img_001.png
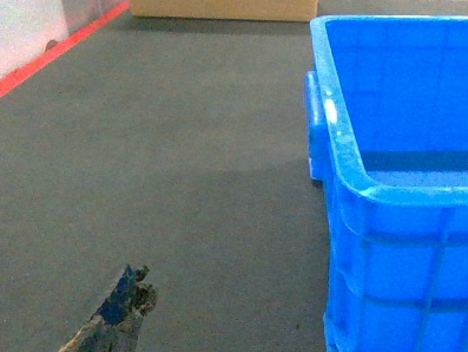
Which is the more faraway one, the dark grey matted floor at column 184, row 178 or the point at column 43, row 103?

the point at column 43, row 103

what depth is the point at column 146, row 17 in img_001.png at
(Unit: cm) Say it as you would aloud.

one hundred twenty centimetres

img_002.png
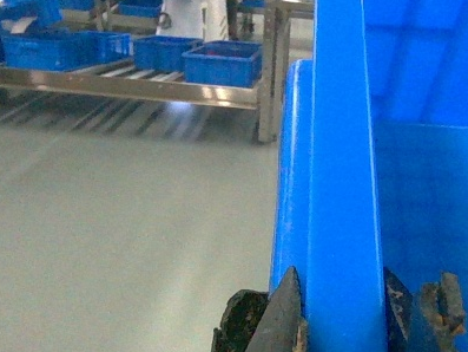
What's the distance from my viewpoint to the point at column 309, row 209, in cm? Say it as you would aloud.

ten centimetres

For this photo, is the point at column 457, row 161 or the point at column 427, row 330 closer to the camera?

the point at column 427, row 330

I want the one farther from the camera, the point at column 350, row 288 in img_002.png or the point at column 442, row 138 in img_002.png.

the point at column 442, row 138 in img_002.png

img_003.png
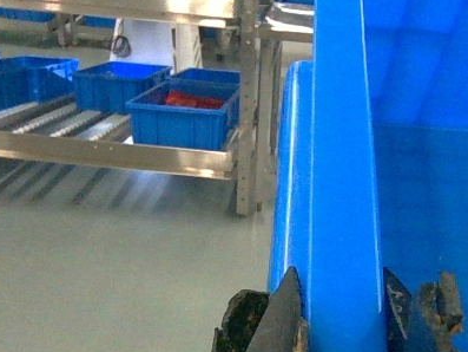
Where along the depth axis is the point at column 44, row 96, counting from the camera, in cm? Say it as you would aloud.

two hundred forty-two centimetres

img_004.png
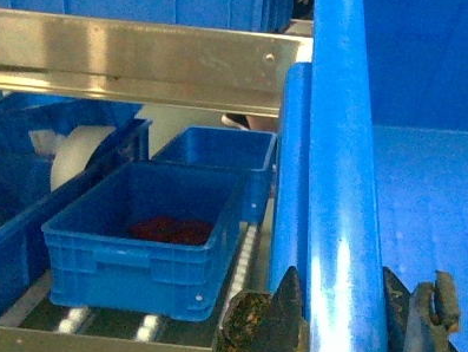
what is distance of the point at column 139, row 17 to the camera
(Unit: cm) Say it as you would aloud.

sixty-two centimetres

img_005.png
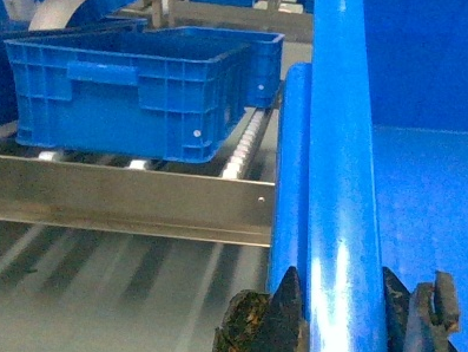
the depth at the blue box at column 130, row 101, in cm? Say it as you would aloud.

seventy-six centimetres

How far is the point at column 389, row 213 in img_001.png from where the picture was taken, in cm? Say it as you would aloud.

twenty-two centimetres

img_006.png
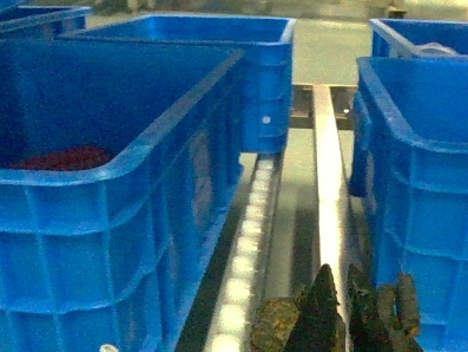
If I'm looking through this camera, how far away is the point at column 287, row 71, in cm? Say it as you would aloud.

seventy-one centimetres

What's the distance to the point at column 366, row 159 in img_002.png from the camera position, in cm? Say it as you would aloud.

eleven centimetres

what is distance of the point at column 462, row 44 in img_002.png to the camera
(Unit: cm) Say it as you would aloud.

twenty-five centimetres

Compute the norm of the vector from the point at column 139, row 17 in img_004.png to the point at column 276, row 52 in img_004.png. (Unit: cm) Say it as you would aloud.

nineteen centimetres

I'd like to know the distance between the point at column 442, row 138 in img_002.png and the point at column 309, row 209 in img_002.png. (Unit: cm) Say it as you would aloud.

twenty-three centimetres

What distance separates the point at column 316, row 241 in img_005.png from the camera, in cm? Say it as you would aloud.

ten centimetres

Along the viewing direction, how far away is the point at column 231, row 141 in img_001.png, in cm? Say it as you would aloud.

sixty-four centimetres

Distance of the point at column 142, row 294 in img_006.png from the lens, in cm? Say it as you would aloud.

thirty-one centimetres

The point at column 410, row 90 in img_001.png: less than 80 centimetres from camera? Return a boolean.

true

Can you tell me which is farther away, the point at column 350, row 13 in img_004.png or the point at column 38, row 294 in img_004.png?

the point at column 38, row 294 in img_004.png

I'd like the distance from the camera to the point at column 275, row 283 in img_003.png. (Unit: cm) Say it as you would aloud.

eleven centimetres

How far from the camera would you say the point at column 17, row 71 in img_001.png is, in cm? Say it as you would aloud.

ninety-three centimetres

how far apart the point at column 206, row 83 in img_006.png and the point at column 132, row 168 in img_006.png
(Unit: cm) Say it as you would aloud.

twenty centimetres

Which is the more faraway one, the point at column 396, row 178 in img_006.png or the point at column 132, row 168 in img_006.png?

the point at column 396, row 178 in img_006.png

